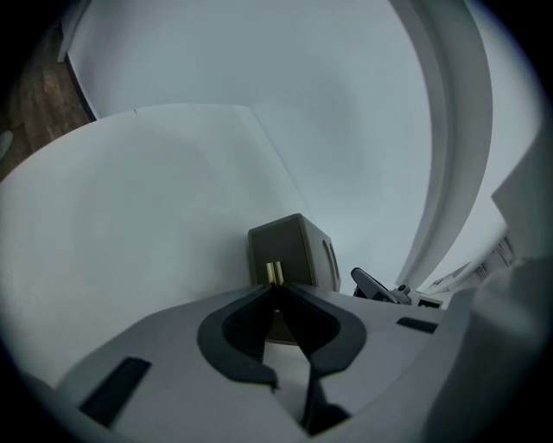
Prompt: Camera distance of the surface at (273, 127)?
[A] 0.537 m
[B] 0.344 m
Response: B

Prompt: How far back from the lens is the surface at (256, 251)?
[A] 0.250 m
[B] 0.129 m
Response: B

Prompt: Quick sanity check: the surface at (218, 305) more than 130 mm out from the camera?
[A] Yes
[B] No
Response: B

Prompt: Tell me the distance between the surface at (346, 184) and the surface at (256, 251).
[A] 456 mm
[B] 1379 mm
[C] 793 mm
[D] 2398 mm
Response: A

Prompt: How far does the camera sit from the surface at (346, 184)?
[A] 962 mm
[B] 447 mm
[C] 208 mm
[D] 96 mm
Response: B

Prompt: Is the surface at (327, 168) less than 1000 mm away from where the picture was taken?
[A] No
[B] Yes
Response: B

